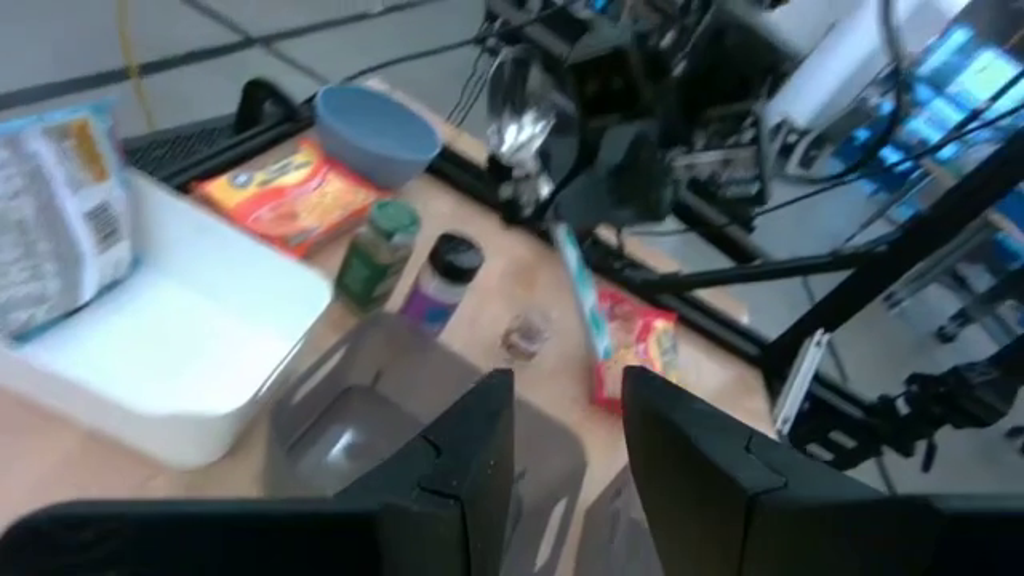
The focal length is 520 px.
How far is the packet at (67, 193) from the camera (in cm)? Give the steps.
Actual size ≈ 12.9 cm
Edges: (67, 109), (67, 314)
Size in the image = 314 - 109 = 205 px
Distance = focal length · actual size / size in the image = 520 · 12.9 / 205 = 32.7 cm
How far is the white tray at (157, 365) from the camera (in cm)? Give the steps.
Actual size ≈ 15.5 cm
Edges: (104, 431), (222, 221)
Size in the image = √((222 - 104)² + (431 - 221)²) = 241 px
Distance = focal length · actual size / size in the image = 520 · 15.5 / 241 = 33.4 cm
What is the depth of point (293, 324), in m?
0.400
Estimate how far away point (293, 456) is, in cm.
35.5
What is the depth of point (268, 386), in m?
0.318
